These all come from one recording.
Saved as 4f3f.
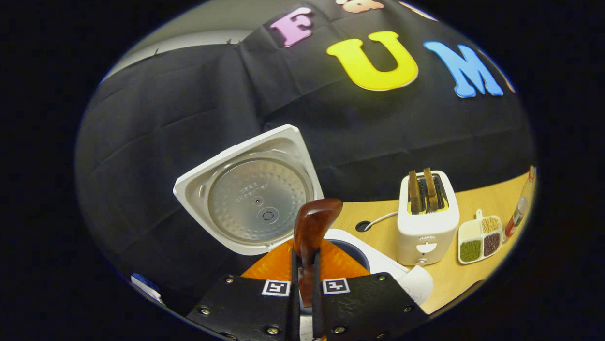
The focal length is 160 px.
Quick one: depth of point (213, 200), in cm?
The picture puts point (213, 200) at a depth of 20.5 centimeters.
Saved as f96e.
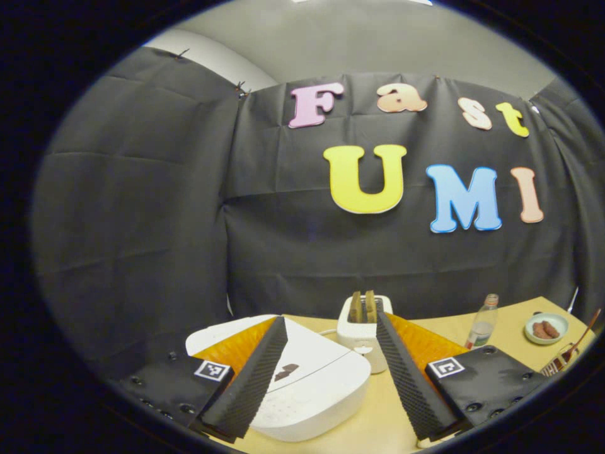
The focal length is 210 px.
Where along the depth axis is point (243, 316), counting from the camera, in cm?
The distance between the lens and point (243, 316) is 96.2 centimeters.
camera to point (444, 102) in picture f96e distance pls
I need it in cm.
The camera is separated from point (444, 102) in picture f96e by 59.7 centimeters.
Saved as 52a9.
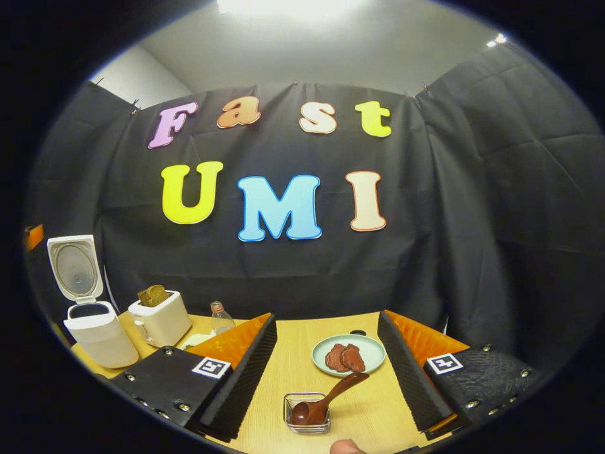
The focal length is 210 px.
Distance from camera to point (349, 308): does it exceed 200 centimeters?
no
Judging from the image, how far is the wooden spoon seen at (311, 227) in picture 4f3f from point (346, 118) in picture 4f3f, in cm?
The vector from the wooden spoon seen at (311, 227) in picture 4f3f to point (346, 118) in picture 4f3f has a length of 59.3 centimeters.
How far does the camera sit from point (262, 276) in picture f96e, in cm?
Seen from the camera, point (262, 276) in picture f96e lies at a depth of 91.5 centimeters.
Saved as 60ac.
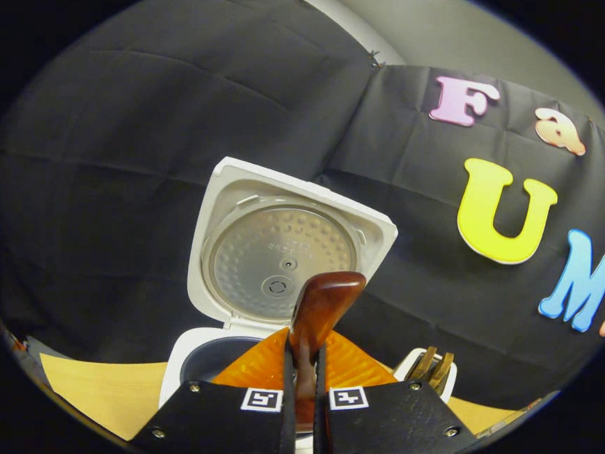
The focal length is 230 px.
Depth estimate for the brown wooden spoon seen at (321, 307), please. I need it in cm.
Seen from the camera, the brown wooden spoon seen at (321, 307) lies at a depth of 9.0 centimeters.
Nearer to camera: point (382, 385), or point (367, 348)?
Between point (382, 385) and point (367, 348), the lens is nearest to point (382, 385).
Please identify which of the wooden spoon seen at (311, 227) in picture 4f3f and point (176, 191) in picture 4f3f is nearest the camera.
Out of the wooden spoon seen at (311, 227) in picture 4f3f and point (176, 191) in picture 4f3f, closest to the camera is the wooden spoon seen at (311, 227) in picture 4f3f.
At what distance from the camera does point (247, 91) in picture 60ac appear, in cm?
The camera sees point (247, 91) in picture 60ac at a depth of 63.2 centimeters.
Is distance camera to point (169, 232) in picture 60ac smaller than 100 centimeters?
yes
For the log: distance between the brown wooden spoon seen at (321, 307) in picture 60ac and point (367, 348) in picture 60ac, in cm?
A string stretched from the brown wooden spoon seen at (321, 307) in picture 60ac to point (367, 348) in picture 60ac would measure 73.5 centimeters.
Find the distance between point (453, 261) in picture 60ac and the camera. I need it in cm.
The camera is separated from point (453, 261) in picture 60ac by 54.1 centimeters.
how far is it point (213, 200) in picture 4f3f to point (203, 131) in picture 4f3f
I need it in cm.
The distance separating point (213, 200) in picture 4f3f and point (203, 131) in picture 4f3f is roughly 65.1 centimeters.
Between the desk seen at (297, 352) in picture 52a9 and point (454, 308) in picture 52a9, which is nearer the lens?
In the comparison between point (454, 308) in picture 52a9 and the desk seen at (297, 352) in picture 52a9, the closer to the camera is the desk seen at (297, 352) in picture 52a9.
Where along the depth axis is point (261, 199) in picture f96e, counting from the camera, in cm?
The distance between the lens and point (261, 199) in picture f96e is 92.0 centimeters.
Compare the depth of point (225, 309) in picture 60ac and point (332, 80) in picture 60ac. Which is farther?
Between point (225, 309) in picture 60ac and point (332, 80) in picture 60ac, the one lying at greater depth is point (332, 80) in picture 60ac.
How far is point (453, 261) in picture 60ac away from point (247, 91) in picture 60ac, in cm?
Taking depth into account, point (453, 261) in picture 60ac and point (247, 91) in picture 60ac are 91.4 centimeters apart.
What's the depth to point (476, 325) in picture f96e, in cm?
The camera's distance to point (476, 325) in picture f96e comes out to 23.6 centimeters.
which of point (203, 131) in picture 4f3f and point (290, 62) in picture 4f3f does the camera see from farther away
Between point (203, 131) in picture 4f3f and point (290, 62) in picture 4f3f, the object deeper in the scene is point (203, 131) in picture 4f3f.
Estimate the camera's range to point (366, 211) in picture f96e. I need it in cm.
The z-distance from the camera to point (366, 211) in picture f96e is 75.1 centimeters.
